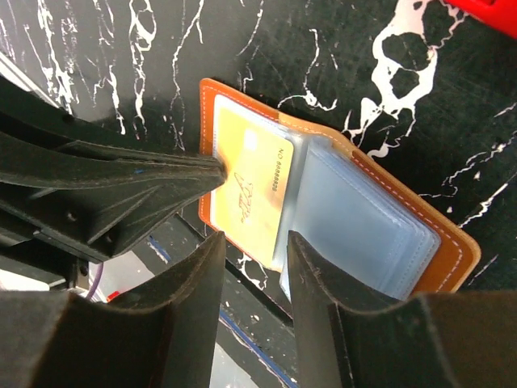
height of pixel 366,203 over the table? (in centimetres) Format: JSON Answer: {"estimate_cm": 2.3}
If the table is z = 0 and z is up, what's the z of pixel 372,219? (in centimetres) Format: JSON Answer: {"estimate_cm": 2.5}
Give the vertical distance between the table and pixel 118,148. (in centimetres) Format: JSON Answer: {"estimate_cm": 5.8}
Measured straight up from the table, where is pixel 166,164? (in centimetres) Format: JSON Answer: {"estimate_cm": 3.9}
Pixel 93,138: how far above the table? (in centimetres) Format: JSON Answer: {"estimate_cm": 6.5}
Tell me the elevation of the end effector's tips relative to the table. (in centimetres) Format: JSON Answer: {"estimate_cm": 3.8}
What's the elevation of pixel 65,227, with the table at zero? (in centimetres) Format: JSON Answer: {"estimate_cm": 9.3}
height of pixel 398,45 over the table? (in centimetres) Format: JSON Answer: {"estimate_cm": 0.0}
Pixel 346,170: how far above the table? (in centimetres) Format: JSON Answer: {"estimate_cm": 1.6}
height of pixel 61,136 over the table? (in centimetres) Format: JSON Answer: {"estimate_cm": 7.8}
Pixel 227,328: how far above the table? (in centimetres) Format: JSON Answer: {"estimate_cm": 0.0}
